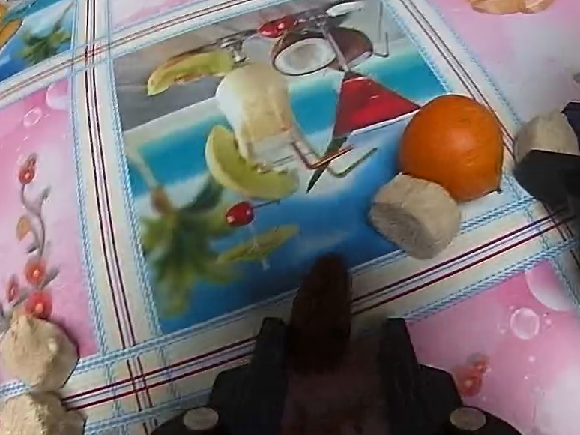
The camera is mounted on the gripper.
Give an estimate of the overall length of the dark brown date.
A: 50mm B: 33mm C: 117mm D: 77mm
B
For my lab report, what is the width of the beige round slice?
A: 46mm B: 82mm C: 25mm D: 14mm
C
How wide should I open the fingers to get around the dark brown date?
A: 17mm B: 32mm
A
